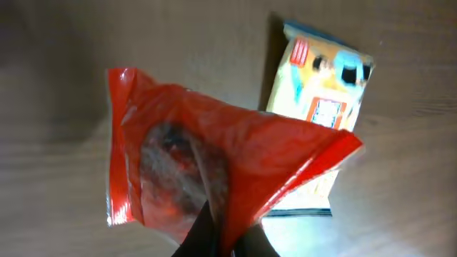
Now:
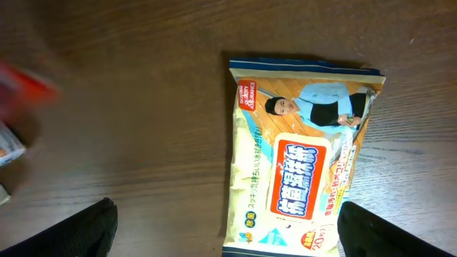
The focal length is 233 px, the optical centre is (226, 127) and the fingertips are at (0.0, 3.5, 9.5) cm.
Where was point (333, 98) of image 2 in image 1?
[354, 65]
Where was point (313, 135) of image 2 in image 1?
[340, 90]
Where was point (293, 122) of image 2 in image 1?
[329, 77]
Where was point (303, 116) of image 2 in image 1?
[337, 73]
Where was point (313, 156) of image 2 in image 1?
[337, 108]
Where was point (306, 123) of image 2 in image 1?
[338, 80]
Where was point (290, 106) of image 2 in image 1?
[331, 64]
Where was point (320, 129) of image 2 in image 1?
[346, 86]
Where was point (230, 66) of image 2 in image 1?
[285, 25]
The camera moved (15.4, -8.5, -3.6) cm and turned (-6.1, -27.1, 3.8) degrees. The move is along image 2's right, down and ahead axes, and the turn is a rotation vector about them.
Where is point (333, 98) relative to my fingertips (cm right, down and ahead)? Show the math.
Match in image 1: (354, 65)
Lens distortion: small
Without the rotation = (354, 65) rotated by (6.1, 27.1, -3.8) degrees = (576, -27)
Parallax in x = 576 - 333 = 243 px
Pixels from centre = 576 - 226 = 350 px
Depth = (focal length * move right - pixels from centre * move ahead) / parallax = (233 * 15.4 - 350 * (-3.6)) / 243 = (3588.2 - (-1260)) / 243 = 4848.2 / 243 = 20.0 cm
Right of the camera = (x - centre x) * depth / focal length = (333 - 226) * 20.0 / 233 = 9.2 cm
Down from the camera = (y - centre y) * depth / focal length = (98 - 127) * 20.0 / 233 = -2.5 cm
From the fingertips = (right, down, depth) - fingertips = (9.2, -2.5, 20.0) - (0.0, 3.5, 9.5) = (9.2, -6.0, 10.5) cm
Between the fingers? no
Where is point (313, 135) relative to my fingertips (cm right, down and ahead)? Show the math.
Match in image 1: (340, 90)
Lens distortion: small
Without the rotation = (340, 90) rotated by (6.1, 27.1, -3.8) degrees = (540, 21)
Parallax in x = 540 - 313 = 227 px
Pixels from centre = 540 - 226 = 314 px
Depth = (focal length * move right - pixels from centre * move ahead) / parallax = (233 * 15.4 - 314 * (-3.6)) / 227 = (3588.2 - (-1130.4)) / 227 = 4718.6 / 227 = 20.8 cm
Right of the camera = (x - centre x) * depth / focal length = (313 - 226) * 20.8 / 233 = 7.8 cm
Down from the camera = (y - centre y) * depth / focal length = (135 - 127) * 20.8 / 233 = 0.7 cm
From the fingertips = (right, down, depth) - fingertips = (7.8, 0.7, 20.8) - (0.0, 3.5, 9.5) = (7.8, -2.8, 11.3) cm
Between the fingers? no
